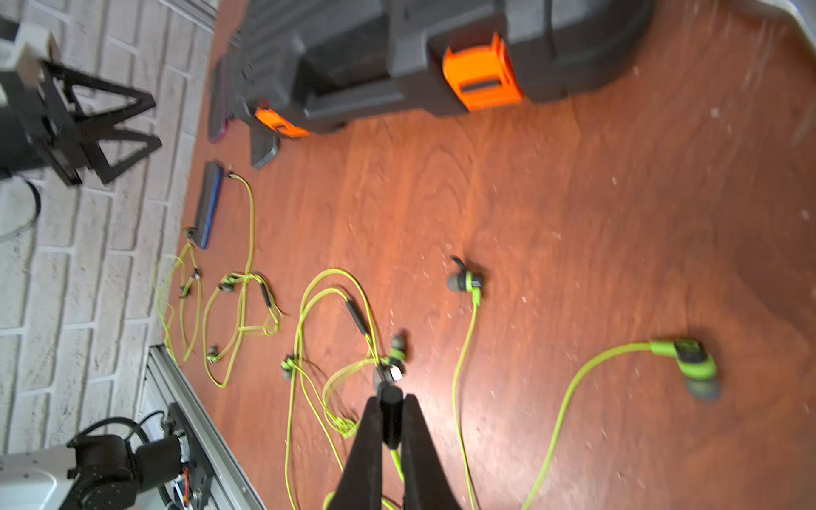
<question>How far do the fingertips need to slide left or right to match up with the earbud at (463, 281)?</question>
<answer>4.7 centimeters to the right, approximately.</answer>
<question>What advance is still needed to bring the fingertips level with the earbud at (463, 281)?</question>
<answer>Around 10.6 centimeters to go.</answer>
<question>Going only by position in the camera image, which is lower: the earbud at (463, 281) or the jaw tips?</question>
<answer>The jaw tips are lower in the camera image.</answer>
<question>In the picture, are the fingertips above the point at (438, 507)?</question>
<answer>Yes.</answer>
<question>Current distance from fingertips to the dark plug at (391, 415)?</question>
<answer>My estimate: 1.4 centimeters.</answer>
